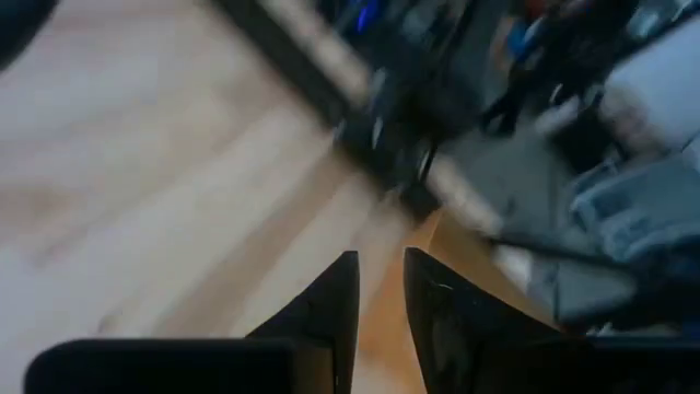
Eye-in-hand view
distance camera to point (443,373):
3 in
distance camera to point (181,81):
14 in
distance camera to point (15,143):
9 in
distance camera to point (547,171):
133 in
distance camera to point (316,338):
2 in
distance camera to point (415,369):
13 in
